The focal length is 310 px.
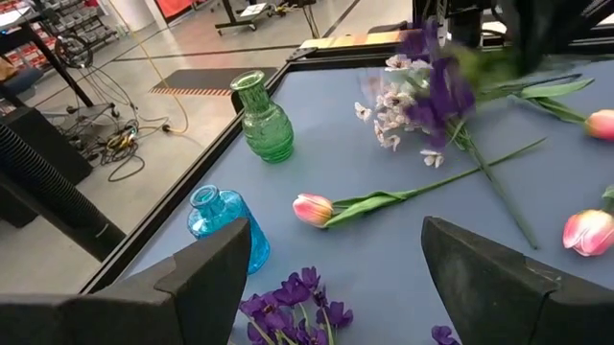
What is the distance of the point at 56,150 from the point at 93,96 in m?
1.509

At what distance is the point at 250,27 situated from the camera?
13.442 ft

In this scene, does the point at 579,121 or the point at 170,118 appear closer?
the point at 579,121

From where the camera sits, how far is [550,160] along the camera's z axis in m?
0.362

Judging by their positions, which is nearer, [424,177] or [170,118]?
[424,177]

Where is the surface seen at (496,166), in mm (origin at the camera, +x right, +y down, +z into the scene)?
(228, -11, 376)

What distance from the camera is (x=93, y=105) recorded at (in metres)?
3.075

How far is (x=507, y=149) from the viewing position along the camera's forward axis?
390 mm

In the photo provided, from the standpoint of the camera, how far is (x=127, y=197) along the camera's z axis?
6.663 ft

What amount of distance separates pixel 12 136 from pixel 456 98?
4.168 feet

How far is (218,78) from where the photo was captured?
10.230 ft

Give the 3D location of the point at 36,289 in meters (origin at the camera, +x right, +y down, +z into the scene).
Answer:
(-1.410, 0.592, 1.590)

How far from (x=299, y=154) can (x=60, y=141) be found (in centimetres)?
242.3

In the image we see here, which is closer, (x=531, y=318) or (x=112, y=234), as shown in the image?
(x=531, y=318)

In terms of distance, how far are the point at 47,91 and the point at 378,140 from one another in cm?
464.4

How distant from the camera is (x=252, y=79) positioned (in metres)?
0.428

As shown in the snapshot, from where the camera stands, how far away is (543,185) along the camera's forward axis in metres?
0.340

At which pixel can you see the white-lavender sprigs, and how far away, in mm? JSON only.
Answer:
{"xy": [393, 113], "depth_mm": 434}
